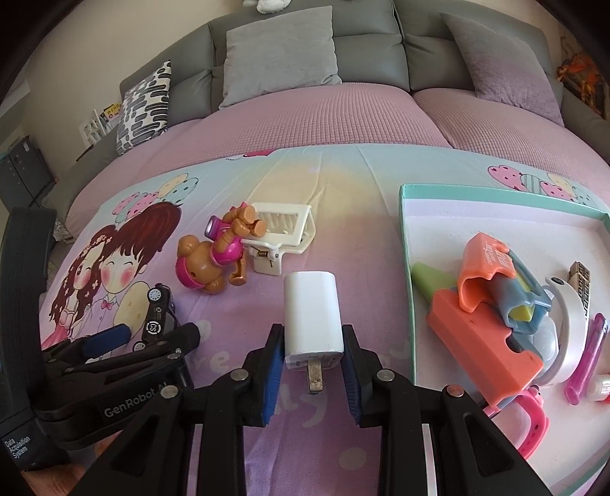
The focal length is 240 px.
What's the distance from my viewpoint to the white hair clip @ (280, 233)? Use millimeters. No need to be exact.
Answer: 166 mm.
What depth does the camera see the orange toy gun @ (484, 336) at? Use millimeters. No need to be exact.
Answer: 80 mm.
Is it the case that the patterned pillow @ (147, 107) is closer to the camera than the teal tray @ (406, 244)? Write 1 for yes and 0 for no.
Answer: 0
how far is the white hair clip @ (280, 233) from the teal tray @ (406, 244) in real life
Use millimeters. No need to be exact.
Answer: 87 mm.
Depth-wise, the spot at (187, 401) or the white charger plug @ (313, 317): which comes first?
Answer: The spot at (187, 401).
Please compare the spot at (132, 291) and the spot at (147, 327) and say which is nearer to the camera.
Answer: The spot at (147, 327).
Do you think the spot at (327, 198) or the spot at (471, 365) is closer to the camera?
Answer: The spot at (471, 365).
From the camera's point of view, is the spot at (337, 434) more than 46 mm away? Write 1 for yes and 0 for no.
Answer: 1
